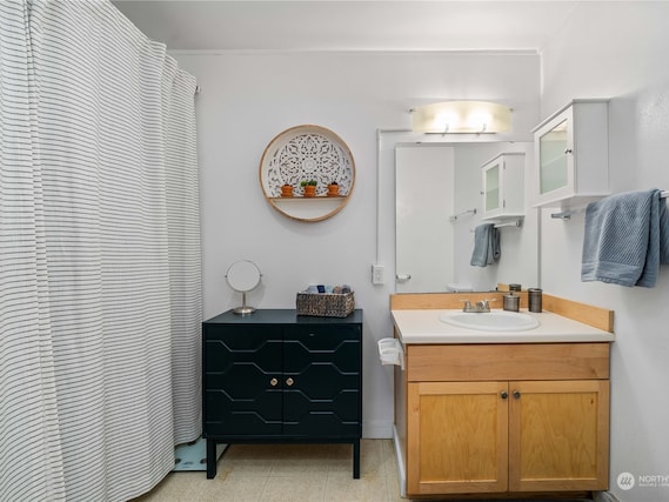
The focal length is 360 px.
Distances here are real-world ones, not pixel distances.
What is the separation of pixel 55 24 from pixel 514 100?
244cm

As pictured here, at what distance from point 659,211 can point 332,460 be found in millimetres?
1975

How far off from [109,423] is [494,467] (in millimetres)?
1742

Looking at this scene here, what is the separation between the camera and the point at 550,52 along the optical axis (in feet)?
7.25

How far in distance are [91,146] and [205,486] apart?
1.75 m

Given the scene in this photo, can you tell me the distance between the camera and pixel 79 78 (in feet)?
4.58

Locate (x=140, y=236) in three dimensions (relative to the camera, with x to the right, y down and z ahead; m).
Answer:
(-0.97, -0.07, 1.77)

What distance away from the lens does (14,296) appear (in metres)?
1.10

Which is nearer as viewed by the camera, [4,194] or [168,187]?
[4,194]

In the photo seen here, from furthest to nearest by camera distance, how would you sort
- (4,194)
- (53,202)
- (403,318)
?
(403,318) → (53,202) → (4,194)

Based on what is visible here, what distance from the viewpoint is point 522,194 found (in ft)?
7.52

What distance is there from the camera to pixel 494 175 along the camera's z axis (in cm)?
229

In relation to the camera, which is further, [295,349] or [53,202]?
[295,349]

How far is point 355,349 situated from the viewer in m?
1.90

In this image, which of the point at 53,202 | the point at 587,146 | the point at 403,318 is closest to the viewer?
the point at 53,202

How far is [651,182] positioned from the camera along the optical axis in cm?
145

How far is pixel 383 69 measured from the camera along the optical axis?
2.35 m

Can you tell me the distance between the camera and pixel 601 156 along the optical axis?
5.36 ft

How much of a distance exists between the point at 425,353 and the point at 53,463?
1.47 metres

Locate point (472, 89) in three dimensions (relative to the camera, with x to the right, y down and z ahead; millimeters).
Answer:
(891, -1045, 2343)

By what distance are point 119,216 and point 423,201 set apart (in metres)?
1.70

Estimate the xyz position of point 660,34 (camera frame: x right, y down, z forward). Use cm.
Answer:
(124, -82, 139)

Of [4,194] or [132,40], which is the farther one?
[132,40]
